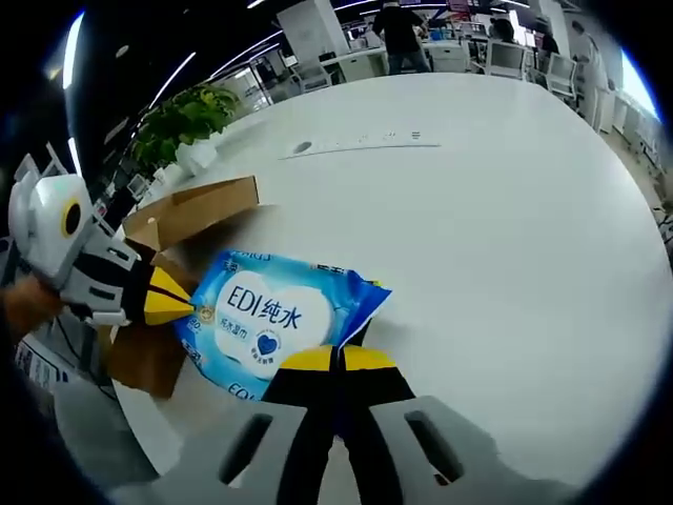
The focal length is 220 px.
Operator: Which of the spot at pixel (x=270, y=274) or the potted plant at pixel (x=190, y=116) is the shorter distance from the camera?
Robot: spot at pixel (x=270, y=274)
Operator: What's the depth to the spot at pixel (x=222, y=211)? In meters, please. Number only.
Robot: 0.235
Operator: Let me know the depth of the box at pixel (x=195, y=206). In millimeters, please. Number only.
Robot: 197
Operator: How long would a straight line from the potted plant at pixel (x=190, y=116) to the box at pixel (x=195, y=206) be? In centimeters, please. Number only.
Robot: 45.9
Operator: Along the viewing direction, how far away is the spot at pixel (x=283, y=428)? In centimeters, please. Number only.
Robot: 4.7
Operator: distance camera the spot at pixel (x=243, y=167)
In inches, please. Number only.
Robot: 17.6
